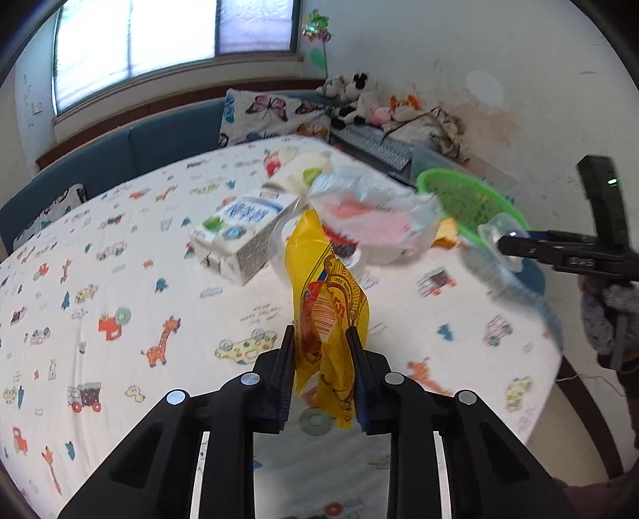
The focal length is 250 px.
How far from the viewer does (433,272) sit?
252 mm

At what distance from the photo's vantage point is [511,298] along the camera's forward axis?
232 mm

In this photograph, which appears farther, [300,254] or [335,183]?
[335,183]

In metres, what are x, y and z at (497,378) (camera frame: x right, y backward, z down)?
(0.164, -0.166, 0.098)

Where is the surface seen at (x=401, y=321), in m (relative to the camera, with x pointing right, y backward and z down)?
(0.074, -0.208, 0.044)

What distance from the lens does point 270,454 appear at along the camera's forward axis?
0.417ft

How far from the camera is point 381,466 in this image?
12.4 cm

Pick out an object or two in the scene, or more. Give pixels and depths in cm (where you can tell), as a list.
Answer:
- yellow snack wrapper (326, 296): 11.2 cm
- cartoon-print tablecloth (100, 280)
- milk carton (240, 228): 21.4 cm
- dome lid (495, 236): 19.9 cm

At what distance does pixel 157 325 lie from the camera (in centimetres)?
18.5

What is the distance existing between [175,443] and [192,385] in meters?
0.131

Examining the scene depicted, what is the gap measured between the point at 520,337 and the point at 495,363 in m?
0.059

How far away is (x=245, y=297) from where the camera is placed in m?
0.215

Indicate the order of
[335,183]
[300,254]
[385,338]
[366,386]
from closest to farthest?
[366,386], [300,254], [385,338], [335,183]

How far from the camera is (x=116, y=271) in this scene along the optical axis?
0.728 ft

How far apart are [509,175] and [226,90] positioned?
5.086 feet

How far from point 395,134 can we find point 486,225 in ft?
3.276

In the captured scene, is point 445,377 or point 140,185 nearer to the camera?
point 445,377

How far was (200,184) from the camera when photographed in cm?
36.3
